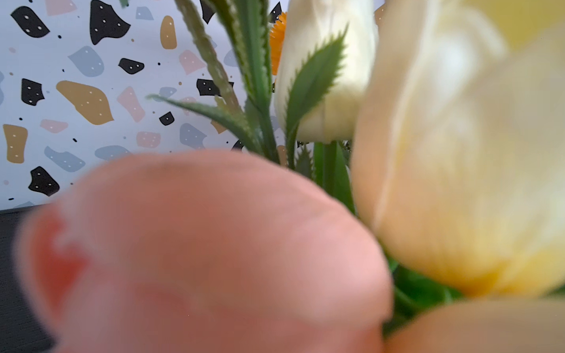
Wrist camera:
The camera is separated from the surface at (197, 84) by 352 millimetres.
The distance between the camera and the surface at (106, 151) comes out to 345 millimetres.
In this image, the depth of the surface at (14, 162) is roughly 307 millimetres.
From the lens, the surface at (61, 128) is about 311 millimetres away.
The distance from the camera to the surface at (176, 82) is 339 millimetres.
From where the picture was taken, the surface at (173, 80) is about 337 millimetres away.
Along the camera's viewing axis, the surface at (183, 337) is 53 millimetres out.
